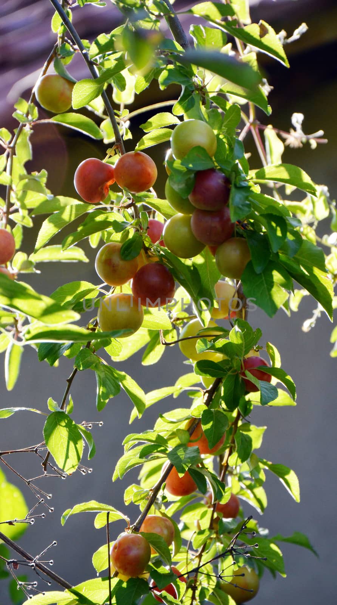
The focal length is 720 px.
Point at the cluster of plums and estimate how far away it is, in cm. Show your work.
Position in the image: (203, 207)
Opposite edges: (183, 122), (223, 275)
Size in the image = √((223 - 183)² + (275 - 122)²) = 158 px
Real size ≈ 10.5 cm
Depth = focal length × real size / size in the image = 720 × 10.5 / 158 = 47.8 cm
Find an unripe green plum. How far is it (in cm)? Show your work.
Position in the image: (192, 138)
Opposite edges: (171, 141), (215, 135)
Size in the image = √((215 - 171)² + (141 - 135)²) = 44 px
Real size ≈ 2.9 cm
Depth = focal length × real size / size in the image = 720 × 2.9 / 44 = 47.5 cm
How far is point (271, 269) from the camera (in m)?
0.476
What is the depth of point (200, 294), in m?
0.536
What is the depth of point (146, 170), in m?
0.521
